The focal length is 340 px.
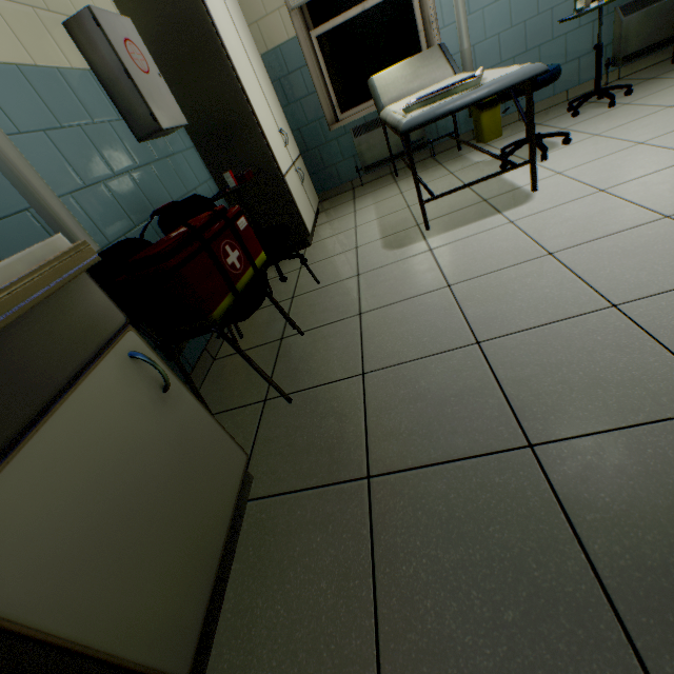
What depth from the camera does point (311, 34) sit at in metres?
3.55

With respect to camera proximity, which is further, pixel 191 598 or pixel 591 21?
pixel 591 21

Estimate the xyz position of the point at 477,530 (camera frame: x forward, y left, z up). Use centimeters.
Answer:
(88, -37, -50)

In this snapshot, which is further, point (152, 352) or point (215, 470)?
point (215, 470)

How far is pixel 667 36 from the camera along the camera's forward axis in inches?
130

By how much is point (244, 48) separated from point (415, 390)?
318 centimetres

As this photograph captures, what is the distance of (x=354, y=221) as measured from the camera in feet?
10.7

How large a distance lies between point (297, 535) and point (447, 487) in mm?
484

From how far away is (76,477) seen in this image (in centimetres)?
67

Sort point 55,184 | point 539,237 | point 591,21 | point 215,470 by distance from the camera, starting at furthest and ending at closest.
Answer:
point 591,21 → point 539,237 → point 55,184 → point 215,470

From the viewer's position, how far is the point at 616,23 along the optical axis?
332 centimetres

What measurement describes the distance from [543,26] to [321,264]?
3.42 meters

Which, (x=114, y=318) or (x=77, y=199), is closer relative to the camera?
(x=114, y=318)

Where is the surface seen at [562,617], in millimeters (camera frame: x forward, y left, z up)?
(698, -468, -581)

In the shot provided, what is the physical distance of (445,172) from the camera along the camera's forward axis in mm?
3383

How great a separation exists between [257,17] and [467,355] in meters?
4.10

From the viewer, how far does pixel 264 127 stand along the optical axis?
2.68 m

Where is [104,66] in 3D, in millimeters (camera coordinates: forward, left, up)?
(1868, 1287, 1497)

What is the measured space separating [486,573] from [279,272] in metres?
2.33

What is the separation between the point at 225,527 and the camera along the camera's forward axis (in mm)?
1023

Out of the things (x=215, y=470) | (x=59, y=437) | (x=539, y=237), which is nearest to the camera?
(x=59, y=437)

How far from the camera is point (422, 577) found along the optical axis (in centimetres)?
84

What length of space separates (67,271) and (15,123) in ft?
4.06
